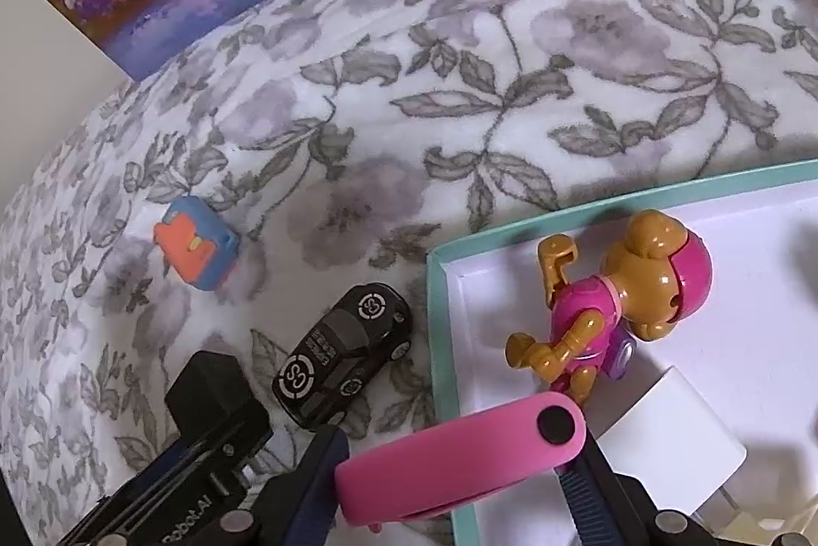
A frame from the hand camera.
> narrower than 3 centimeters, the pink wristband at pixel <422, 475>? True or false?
True
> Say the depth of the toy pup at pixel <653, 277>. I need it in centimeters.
I'd estimate 13.1 centimeters.
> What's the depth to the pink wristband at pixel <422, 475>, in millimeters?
About 84 millimeters from the camera.
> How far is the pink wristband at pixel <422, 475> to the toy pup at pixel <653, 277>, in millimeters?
My estimate is 95 millimeters.
